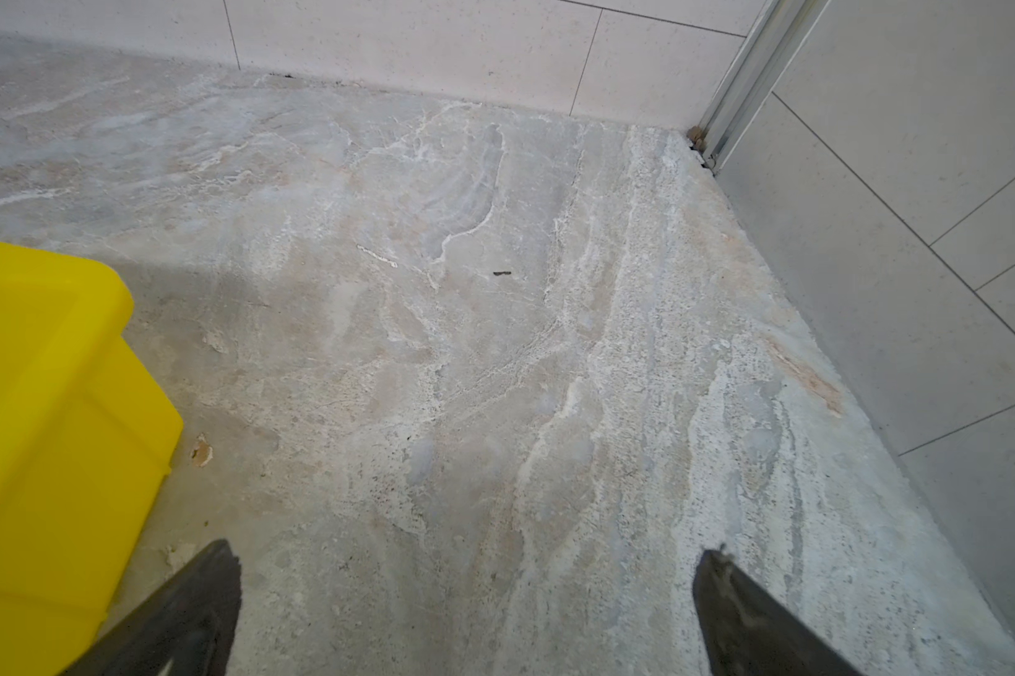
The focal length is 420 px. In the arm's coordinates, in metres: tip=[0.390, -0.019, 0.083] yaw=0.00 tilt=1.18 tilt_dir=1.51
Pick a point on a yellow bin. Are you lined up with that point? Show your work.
Yellow bin: at (45, 425)
Spot straight below the gripper: (448, 616)
Error right in the picture ≈ -0.100 m
Error up in the picture ≈ 0.023 m
Picture right, in the arm's axes = (cos(yaw), sin(yaw)) = (cos(0.00), sin(0.00)) = (1.000, 0.000)
Picture up, in the arm's axes = (-sin(yaw), cos(yaw)) = (0.000, 1.000)
Move = error right * picture right + error up * picture up = -0.100 * (1.000, 0.000) + 0.023 * (0.000, 1.000) = (-0.100, 0.023) m
New position = tip + move = (0.390, -0.019) + (-0.100, 0.023) = (0.290, 0.004) m
Distance to move = sqrt((-0.100)^2 + 0.023^2) = 0.103 m
Lined up (within 0.02 m)? 0.103 >= 0.02, so no
